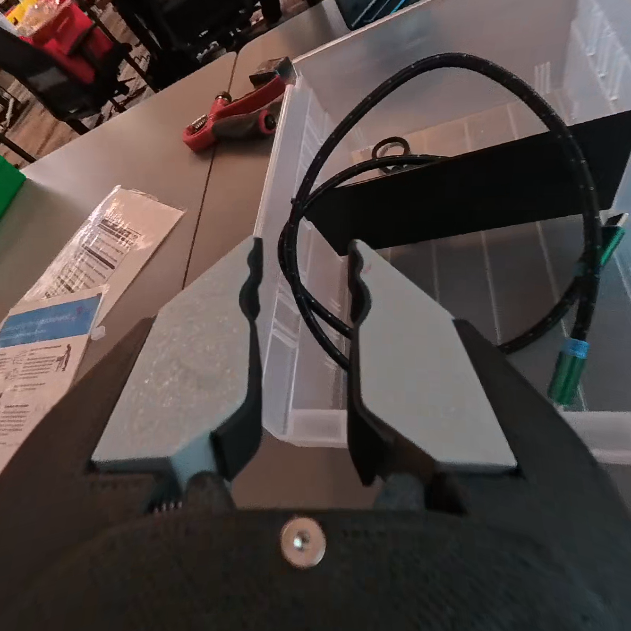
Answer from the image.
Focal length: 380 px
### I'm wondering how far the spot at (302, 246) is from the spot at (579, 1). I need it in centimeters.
24.8

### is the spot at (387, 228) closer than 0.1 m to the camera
no

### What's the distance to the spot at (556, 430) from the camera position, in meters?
0.072

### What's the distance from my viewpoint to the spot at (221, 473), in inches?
3.0

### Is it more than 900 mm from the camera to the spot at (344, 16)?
no

